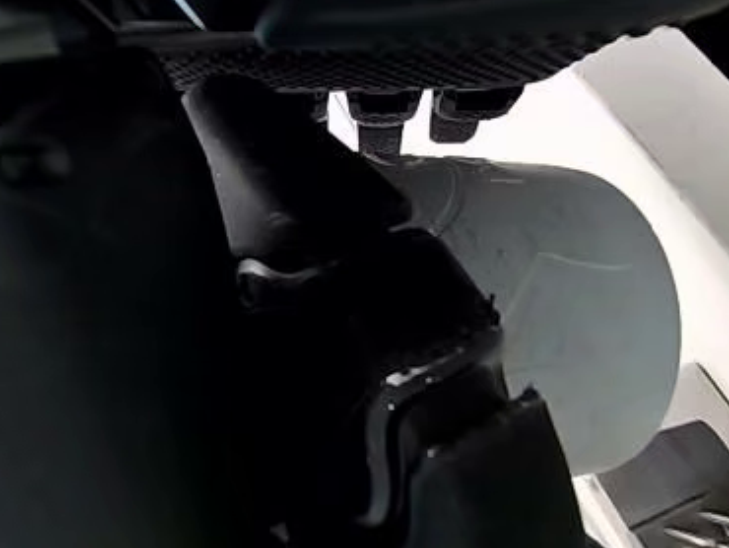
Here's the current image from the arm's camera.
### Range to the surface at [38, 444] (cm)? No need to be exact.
5 cm

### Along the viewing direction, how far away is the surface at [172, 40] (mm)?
58 mm

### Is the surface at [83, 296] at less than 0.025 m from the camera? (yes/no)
no

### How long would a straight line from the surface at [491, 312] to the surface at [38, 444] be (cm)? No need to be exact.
5 cm

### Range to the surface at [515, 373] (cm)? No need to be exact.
10 cm

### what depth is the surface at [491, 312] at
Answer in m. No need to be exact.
0.06 m

